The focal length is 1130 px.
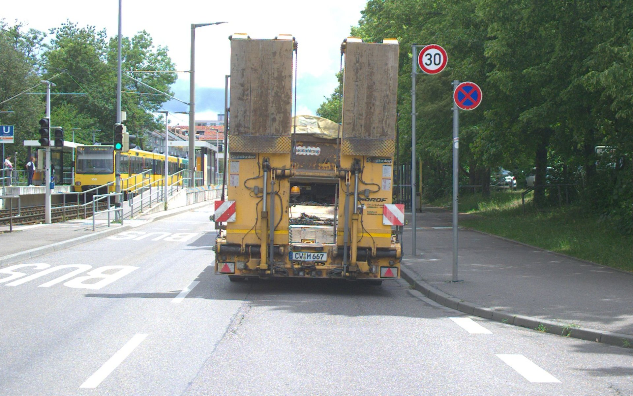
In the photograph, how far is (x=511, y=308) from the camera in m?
13.8

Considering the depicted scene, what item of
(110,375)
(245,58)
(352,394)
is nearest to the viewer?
(352,394)

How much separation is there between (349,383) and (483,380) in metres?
1.12

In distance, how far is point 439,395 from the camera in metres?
8.32

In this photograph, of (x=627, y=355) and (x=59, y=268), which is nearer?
(x=627, y=355)

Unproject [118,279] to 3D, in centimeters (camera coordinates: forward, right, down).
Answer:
(1724, -298, 129)

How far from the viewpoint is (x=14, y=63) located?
71.9 m

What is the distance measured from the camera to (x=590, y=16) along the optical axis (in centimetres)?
1997

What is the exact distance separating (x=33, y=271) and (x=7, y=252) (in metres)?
2.45

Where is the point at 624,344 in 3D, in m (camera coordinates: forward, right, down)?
(10.94, 3.00, 1.44)

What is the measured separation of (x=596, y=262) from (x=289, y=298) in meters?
7.94

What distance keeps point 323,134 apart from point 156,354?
15677mm

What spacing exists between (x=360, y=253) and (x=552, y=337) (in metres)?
3.28

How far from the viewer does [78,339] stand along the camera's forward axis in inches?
427

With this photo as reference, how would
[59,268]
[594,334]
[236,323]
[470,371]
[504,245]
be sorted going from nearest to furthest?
[470,371] → [594,334] → [236,323] → [59,268] → [504,245]

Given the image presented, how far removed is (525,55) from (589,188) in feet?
73.2

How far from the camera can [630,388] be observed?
29.2ft

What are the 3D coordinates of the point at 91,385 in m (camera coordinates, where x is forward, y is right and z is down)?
(8.46, -1.67, 1.42)

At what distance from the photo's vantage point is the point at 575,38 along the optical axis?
22.1 metres

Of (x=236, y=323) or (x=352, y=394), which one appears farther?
(x=236, y=323)

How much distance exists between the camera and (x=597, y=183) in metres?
34.5

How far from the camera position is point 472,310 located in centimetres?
1376

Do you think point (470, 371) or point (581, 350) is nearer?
point (470, 371)
